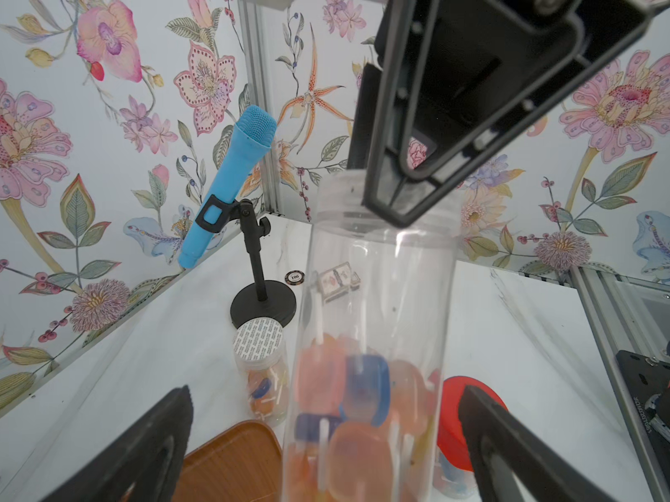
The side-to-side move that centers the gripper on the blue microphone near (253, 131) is eighty-seven millimetres left.
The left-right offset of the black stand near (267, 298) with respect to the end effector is one hundred one millimetres left.
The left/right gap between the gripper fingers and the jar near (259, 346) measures sixty-nine millimetres left.
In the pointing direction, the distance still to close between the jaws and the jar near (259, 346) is one hundred fifty-two millimetres.
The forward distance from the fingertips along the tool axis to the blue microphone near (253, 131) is two hundred ninety-five millimetres.
